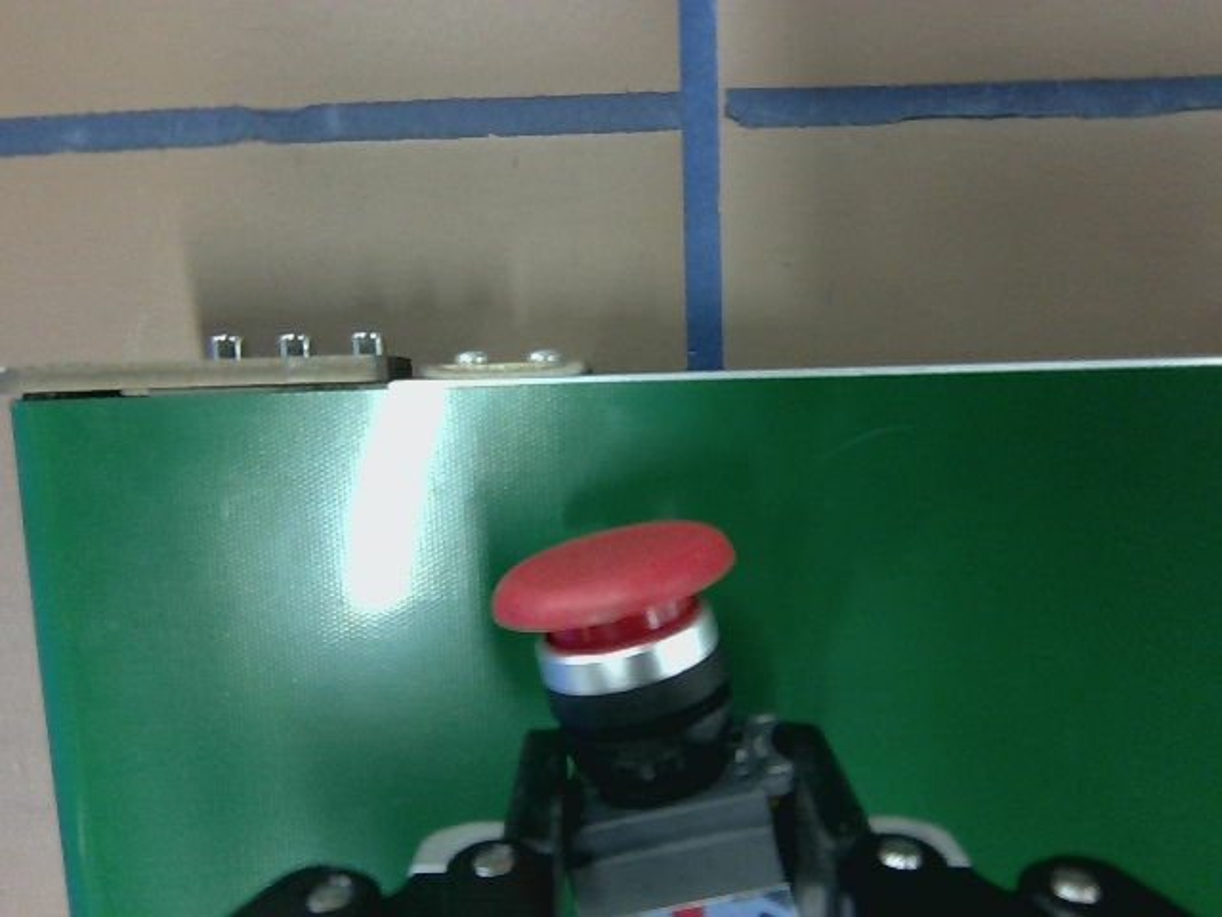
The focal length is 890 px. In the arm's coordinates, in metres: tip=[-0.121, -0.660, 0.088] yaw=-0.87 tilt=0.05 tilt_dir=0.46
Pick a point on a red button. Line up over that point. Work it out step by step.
Red button: pixel (631, 572)
Where the gripper would land: (684, 779)
Offset right in the image ≈ -0.009 m
Offset up in the image ≈ 0.039 m
Image right, in the arm's axes = (cos(yaw), sin(yaw)) = (cos(-0.87), sin(-0.87)) = (0.645, -0.764)
Image up, in the arm's axes = (-sin(yaw), cos(yaw)) = (0.764, 0.645)
Move = offset right * image right + offset up * image up = -0.009 * (0.645, -0.764) + 0.039 * (0.764, 0.645) = (0.024, 0.032) m
New position = tip + move = (-0.121, -0.660) + (0.024, 0.032) = (-0.097, -0.628) m
Length of the move = sqrt(0.024^2 + 0.032^2) = 0.040 m
Lined up before moving (within 0.02 m)? 0.040 >= 0.02, so no
